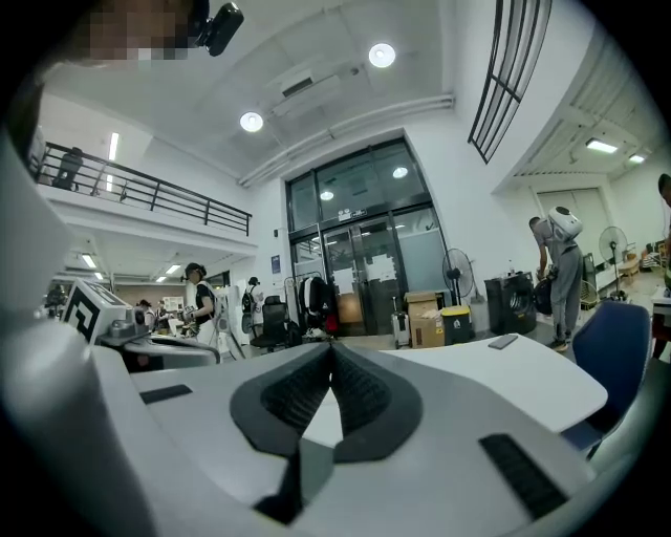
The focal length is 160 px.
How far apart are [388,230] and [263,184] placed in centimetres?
409.8

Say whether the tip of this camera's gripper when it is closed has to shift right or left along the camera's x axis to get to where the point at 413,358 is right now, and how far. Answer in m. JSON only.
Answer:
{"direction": "right", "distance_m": 0.364}

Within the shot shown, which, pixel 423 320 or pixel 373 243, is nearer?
pixel 423 320

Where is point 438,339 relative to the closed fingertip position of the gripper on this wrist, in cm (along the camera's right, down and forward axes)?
(151.0, 102.5, 180.2)

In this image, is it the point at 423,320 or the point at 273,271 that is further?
the point at 273,271

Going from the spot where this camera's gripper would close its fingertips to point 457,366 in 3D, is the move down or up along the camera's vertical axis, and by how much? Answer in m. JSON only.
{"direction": "down", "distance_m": 0.327}

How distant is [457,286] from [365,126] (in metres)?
4.075

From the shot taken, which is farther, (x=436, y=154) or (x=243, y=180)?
(x=243, y=180)

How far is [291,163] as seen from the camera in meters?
4.034

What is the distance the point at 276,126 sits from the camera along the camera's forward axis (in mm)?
3187

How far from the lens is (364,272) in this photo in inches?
130.34

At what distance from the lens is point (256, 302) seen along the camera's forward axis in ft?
10.480

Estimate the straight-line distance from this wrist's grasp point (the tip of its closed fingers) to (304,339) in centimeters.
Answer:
362.3

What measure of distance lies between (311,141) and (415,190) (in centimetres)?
282.2

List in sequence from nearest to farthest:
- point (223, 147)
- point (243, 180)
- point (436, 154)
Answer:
point (436, 154) < point (223, 147) < point (243, 180)

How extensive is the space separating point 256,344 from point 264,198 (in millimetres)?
4054

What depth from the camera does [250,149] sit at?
3652mm

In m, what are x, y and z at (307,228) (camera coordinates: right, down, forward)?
(-0.677, -0.927, 3.929)

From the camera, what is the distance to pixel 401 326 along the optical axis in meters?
2.233

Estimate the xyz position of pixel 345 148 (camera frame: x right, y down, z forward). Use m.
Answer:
(0.285, -2.969, 3.503)

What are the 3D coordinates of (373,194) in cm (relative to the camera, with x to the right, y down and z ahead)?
(91.7, -162.8, 344.1)

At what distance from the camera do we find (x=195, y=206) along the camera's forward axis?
2.967 metres

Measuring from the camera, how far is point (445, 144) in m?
2.463

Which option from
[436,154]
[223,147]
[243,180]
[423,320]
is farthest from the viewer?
[243,180]

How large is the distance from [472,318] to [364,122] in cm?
463.3

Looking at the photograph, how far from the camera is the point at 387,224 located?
3195 mm

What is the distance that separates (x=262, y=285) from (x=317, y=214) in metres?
2.375
